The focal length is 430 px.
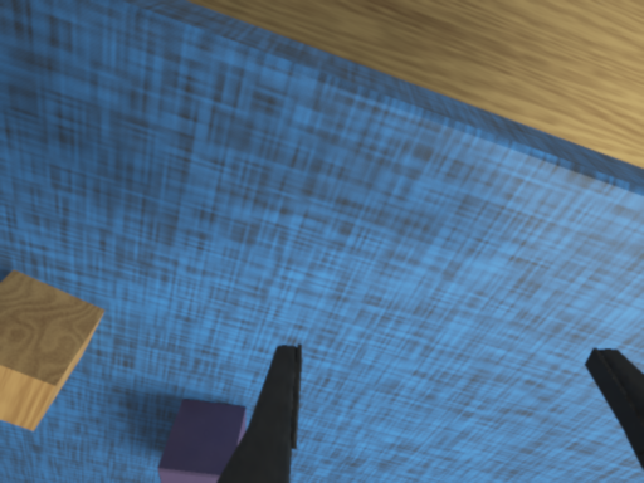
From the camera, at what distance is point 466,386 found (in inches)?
8.10

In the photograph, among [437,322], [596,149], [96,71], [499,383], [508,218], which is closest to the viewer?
[96,71]

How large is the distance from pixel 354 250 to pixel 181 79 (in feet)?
0.269

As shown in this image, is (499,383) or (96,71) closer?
(96,71)

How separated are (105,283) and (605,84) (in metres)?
0.833

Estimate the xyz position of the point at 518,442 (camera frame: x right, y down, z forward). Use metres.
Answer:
(0.106, 0.108, 0.231)

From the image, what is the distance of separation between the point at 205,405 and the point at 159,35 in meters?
0.176

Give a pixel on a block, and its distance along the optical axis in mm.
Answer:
[201, 442], 208 mm

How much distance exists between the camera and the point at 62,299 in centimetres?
18.2

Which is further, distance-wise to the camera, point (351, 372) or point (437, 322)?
point (351, 372)

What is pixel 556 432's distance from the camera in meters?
0.223

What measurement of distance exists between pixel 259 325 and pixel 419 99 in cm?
11.3

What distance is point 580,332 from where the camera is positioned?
180mm

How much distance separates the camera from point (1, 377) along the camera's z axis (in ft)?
0.515

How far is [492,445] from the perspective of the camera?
234mm

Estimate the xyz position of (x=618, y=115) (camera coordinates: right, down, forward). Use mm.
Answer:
(517, -221, 749)

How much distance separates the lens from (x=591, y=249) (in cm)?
15.5

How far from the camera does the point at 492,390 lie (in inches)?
8.12
